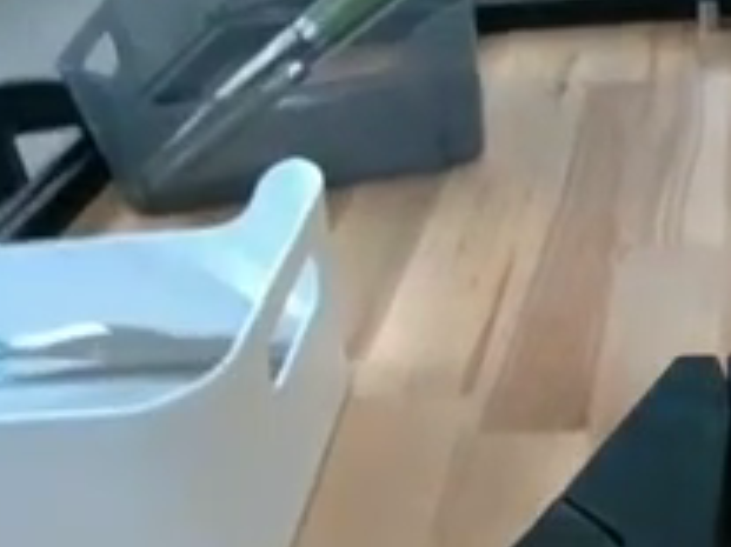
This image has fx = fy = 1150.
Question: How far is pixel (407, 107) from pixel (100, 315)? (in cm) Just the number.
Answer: 18.1

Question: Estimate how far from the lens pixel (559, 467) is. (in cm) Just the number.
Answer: 37.0

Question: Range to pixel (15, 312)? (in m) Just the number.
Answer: 0.465

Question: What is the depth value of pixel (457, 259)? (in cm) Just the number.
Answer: 49.5

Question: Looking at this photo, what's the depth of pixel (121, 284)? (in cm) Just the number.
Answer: 45.4

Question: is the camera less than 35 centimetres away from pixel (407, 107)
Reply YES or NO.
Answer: NO.

